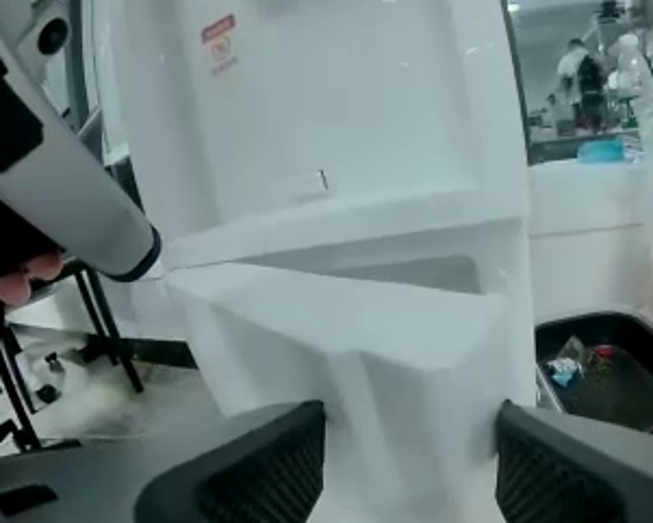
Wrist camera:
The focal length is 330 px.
* **farthest of the surface at (x=541, y=478) and the surface at (x=389, y=168):** The surface at (x=389, y=168).
* **range to the surface at (x=447, y=137):** 7.1 inches.
* **the surface at (x=621, y=61) depth (from camera):** 13.7 inches.
* **the surface at (x=235, y=157) range from camera:** 10.1 inches.
